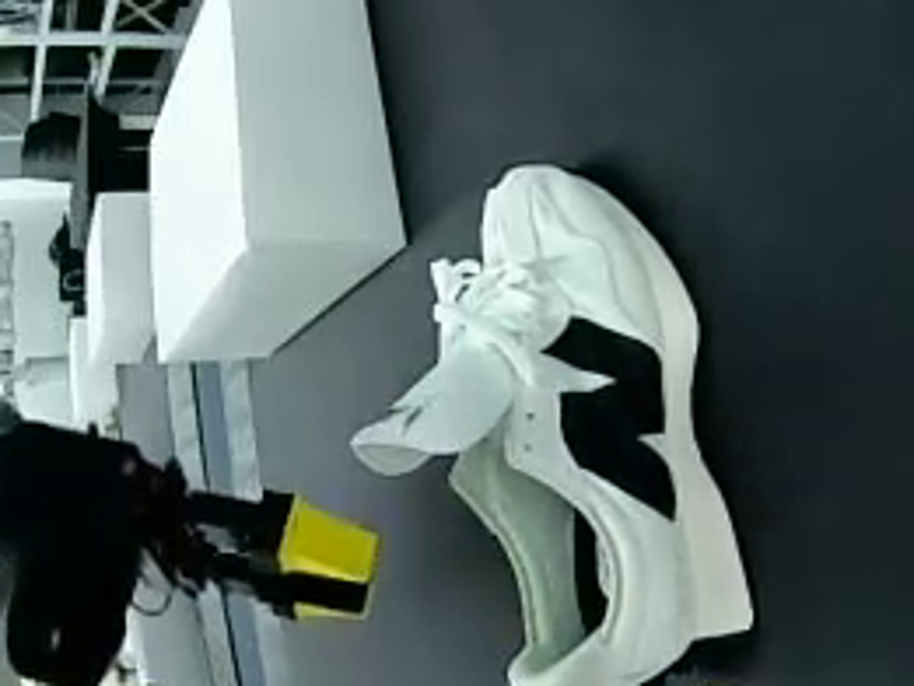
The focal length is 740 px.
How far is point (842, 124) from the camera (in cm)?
27.2
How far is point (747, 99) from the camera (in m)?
0.313
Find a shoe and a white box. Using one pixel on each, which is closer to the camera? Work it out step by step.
Shoe: at (551, 397), depth ≈ 34.0 cm
White box: at (271, 159), depth ≈ 53.9 cm
Compare the depths: 34.0 < 53.9
Answer: shoe
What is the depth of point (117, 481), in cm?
29.6
